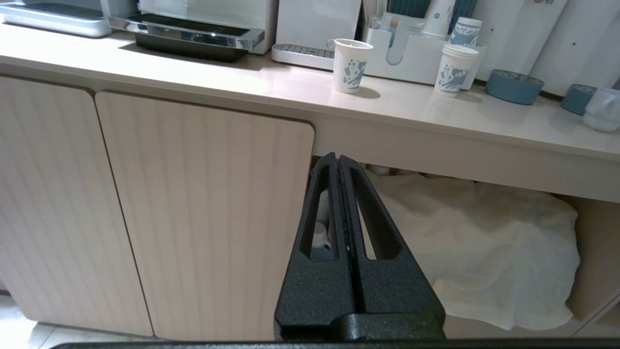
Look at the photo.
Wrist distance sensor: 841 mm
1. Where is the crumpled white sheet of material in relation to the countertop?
Under the countertop, in an open space.
2. What's the camera's distance to point x=139, y=329? Roughly is fine. Say it as you would aloud.
ninety-nine centimetres
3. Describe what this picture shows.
A black gripper points toward a light counter with patterned paper cups and appliances on top, with striped cabinet doors and an open space holding crumpled white material below.
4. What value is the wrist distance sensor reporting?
The wrist distance sensor reads 841 mm.
